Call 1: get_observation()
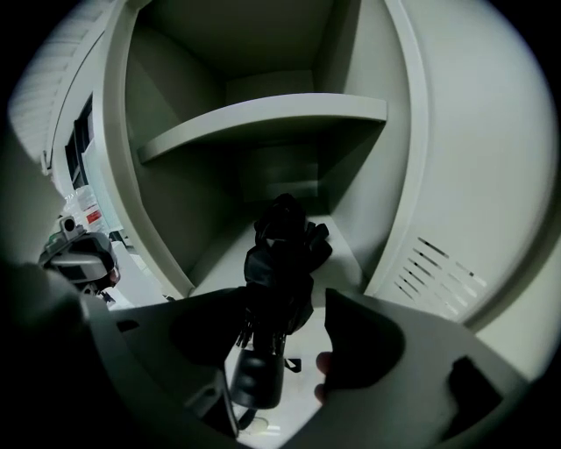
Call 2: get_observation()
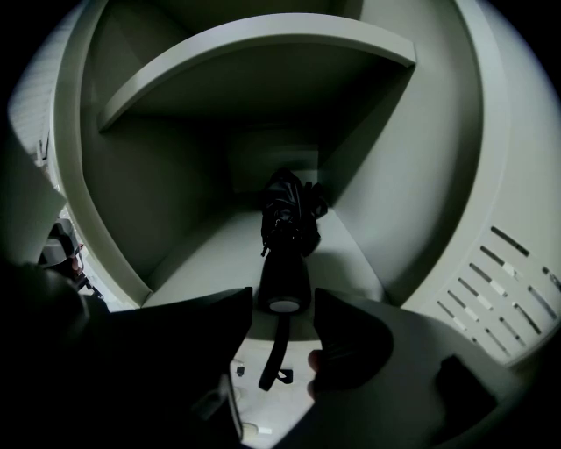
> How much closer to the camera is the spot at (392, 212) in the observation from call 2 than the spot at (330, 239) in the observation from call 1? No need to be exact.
15 cm
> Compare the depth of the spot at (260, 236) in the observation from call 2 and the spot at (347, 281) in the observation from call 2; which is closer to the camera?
the spot at (347, 281) in the observation from call 2
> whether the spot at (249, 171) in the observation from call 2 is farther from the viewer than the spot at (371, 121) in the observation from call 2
yes
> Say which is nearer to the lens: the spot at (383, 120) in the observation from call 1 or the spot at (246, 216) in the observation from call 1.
the spot at (383, 120) in the observation from call 1
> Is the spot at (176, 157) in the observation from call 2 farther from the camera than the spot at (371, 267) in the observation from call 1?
yes
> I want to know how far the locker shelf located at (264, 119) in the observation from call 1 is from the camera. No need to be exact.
10 cm
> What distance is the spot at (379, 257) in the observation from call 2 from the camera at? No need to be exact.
12 cm
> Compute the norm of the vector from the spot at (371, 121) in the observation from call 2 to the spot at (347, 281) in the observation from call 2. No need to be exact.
18 cm
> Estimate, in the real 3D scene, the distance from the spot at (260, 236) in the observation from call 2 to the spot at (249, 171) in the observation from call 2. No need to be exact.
29 cm
